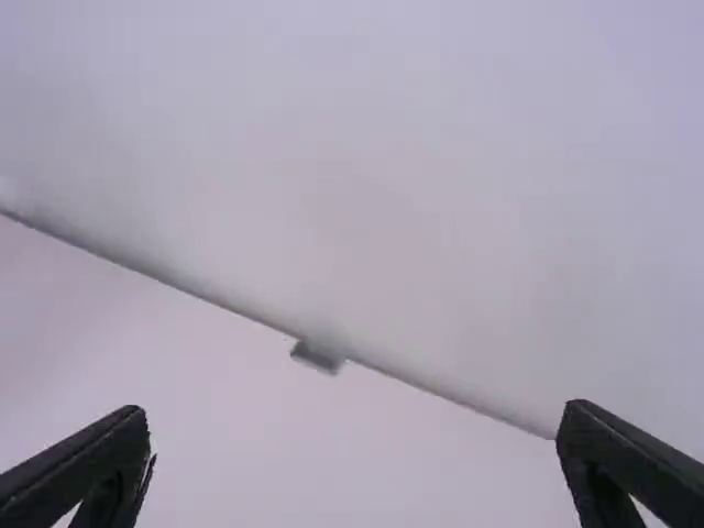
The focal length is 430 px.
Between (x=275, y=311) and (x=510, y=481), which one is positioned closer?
(x=510, y=481)

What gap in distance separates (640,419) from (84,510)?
1.664 ft

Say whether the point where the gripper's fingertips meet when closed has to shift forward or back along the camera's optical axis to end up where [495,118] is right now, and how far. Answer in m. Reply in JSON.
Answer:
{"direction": "forward", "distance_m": 0.238}

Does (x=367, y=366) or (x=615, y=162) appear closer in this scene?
(x=615, y=162)

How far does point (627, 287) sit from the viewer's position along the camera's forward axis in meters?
0.366

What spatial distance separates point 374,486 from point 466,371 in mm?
164

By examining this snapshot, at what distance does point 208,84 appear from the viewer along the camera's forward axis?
1.383ft

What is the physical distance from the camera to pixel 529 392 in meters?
0.476

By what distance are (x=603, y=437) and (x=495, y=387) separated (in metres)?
0.444

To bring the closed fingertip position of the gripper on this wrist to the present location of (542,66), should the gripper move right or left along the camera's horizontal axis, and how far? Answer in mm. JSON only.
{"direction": "right", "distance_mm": 133}

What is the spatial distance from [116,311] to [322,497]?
0.353 m

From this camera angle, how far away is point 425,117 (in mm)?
355

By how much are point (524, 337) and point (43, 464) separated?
1.425 feet

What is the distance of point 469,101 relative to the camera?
1.098 ft

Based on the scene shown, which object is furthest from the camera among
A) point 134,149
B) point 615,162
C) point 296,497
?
point 134,149

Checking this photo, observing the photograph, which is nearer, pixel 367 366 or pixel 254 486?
pixel 254 486

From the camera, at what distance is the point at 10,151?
2.024ft

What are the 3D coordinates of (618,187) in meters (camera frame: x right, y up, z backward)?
(0.202, 0.062, -0.326)

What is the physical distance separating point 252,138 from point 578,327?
0.369 m

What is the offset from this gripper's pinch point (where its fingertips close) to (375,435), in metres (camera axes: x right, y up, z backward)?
(0.023, -0.144, -0.370)

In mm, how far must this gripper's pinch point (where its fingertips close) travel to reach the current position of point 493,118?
304

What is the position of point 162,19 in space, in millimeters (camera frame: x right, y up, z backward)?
(-180, 235, -401)

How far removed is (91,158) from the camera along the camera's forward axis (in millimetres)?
555

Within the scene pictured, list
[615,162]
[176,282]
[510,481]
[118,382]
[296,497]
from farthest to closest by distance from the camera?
1. [176,282]
2. [118,382]
3. [510,481]
4. [296,497]
5. [615,162]

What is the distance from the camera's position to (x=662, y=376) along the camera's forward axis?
40.0 centimetres

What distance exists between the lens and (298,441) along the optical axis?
0.449 meters

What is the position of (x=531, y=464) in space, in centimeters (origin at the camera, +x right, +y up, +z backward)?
(19.1, -20.9, -45.8)
